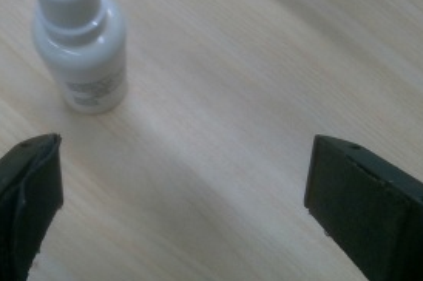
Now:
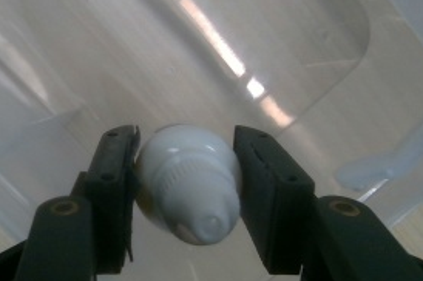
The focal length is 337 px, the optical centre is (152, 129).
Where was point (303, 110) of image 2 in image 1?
out of view
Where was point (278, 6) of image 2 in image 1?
out of view
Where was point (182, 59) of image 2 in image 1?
out of view
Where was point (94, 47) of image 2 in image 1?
out of view
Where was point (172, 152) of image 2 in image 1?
moved
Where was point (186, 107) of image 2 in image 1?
out of view
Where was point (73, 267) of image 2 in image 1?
on the gripper
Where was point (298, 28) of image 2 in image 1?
out of view
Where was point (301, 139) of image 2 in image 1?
out of view
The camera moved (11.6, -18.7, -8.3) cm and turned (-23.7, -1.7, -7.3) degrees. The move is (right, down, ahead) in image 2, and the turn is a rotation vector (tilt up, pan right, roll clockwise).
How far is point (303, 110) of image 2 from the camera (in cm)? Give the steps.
Same point in image 1: out of view, so can't triangulate
Depth by eye ≈ 20.4 cm
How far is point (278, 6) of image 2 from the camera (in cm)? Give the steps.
Same point in image 1: out of view, so can't triangulate
Depth by eye ≈ 19.2 cm
